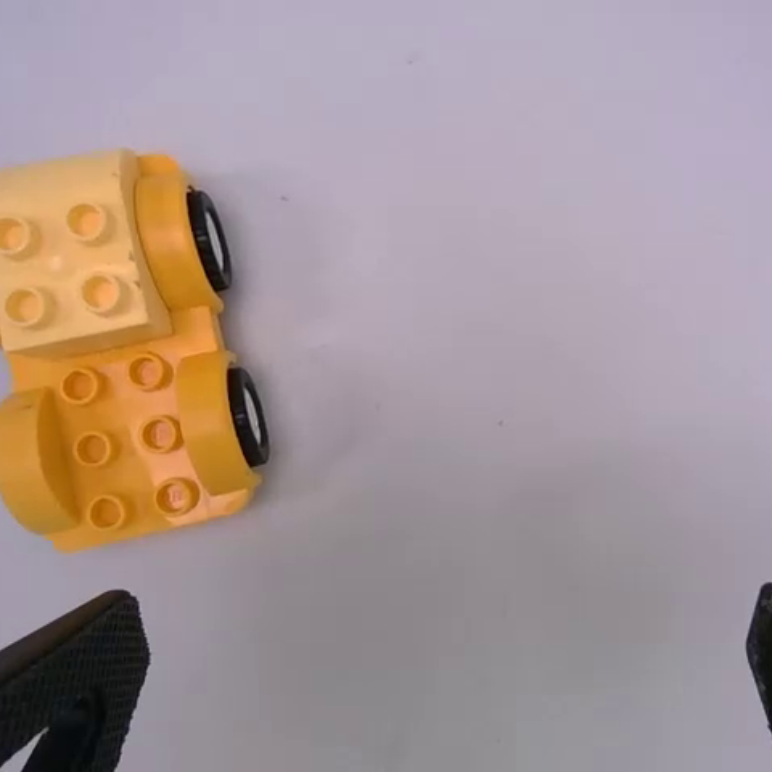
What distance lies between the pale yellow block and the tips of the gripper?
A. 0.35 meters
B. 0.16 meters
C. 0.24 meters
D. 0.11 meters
D
